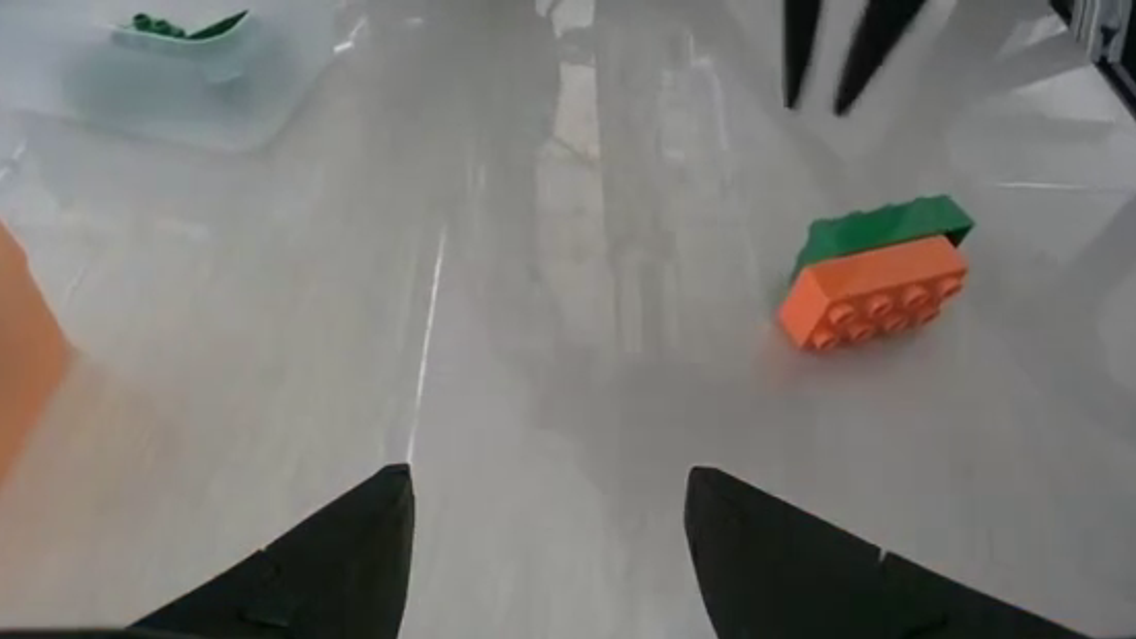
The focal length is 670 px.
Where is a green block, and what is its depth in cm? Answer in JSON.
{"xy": [928, 217], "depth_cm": 27.4}
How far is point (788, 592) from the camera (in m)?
0.076
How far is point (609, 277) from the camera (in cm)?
30.1
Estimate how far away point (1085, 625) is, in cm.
21.3
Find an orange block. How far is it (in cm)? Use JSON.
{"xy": [869, 295], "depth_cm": 25.6}
